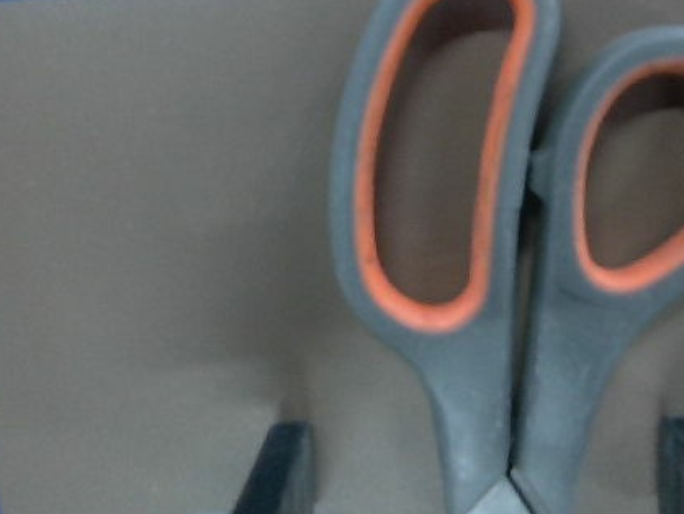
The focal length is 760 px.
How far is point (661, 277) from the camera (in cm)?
14.1
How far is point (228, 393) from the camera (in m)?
0.148
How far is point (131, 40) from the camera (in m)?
0.141
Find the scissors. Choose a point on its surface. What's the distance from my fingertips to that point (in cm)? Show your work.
Where the fingertips would meet: at (482, 454), depth ≈ 16.0 cm
Scissors: at (511, 441), depth ≈ 14.4 cm
Ahead = object depth − fingertip depth = 14.4 − 16.0 = -1.6 cm
Right of the fingertips ≈ 0.4 cm
Down from the fingertips ≈ -0.8 cm
Distance = √(ahead² + right² + down²) = √((-1.6)² + 0.4² + (-0.8)²) = 1.8 cm
